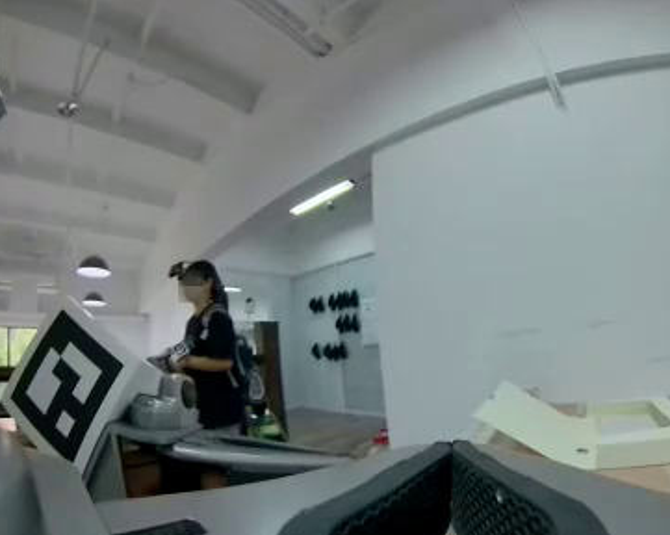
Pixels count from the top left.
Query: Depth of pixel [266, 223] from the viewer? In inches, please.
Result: 108.4 in.
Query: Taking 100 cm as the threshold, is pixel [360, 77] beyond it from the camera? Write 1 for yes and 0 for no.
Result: 1
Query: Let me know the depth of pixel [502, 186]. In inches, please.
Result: Roughly 40.1 in.
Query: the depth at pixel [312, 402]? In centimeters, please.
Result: 469.5 cm.
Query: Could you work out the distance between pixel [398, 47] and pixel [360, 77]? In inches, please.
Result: Around 12.5 in.
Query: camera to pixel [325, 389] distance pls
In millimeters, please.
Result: Pixel [325, 389] sits about 4485 mm away.
